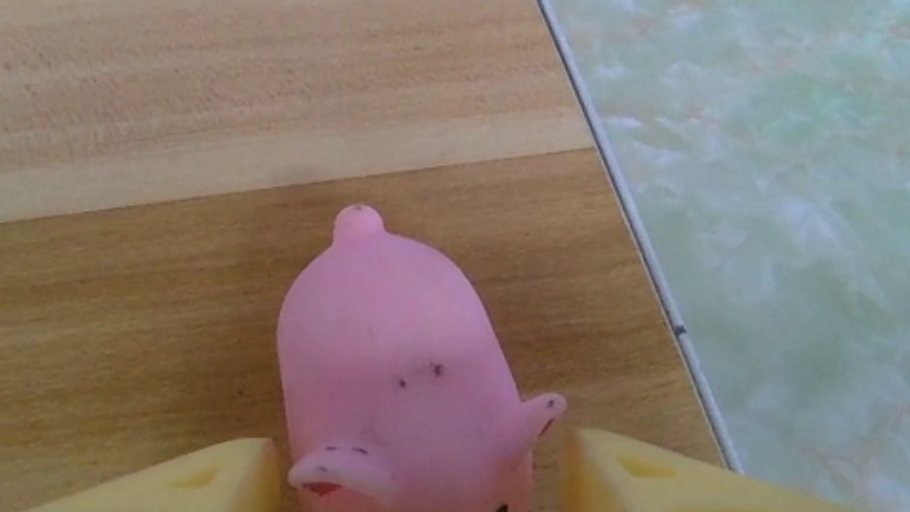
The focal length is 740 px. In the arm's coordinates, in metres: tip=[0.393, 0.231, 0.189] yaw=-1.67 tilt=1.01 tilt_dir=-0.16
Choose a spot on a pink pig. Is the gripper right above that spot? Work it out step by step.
Pink pig: at (412, 431)
Spot straight below the gripper: (421, 470)
Offset right in the picture ≈ -0.002 m
Offset up in the picture ≈ 0.001 m
Picture right, in the arm's axes = (cos(yaw), sin(yaw)) = (cos(-1.67), sin(-1.67)) = (-0.099, -0.995)
Picture up, in the arm's axes = (-sin(yaw), cos(yaw)) = (0.995, -0.099)
Move = offset right × picture right + offset up × picture up = -0.002 × (-0.099, -0.995) + 0.001 × (0.995, -0.099) = (0.001, 0.002) m
Target = tip + move = (0.393, 0.231) + (0.001, 0.002) = (0.394, 0.233) m
Length of the move = √(0.001² + 0.002²) = 0.002 m
Lined up (within 0.02 m)? 0.002 < 0.02, so yes
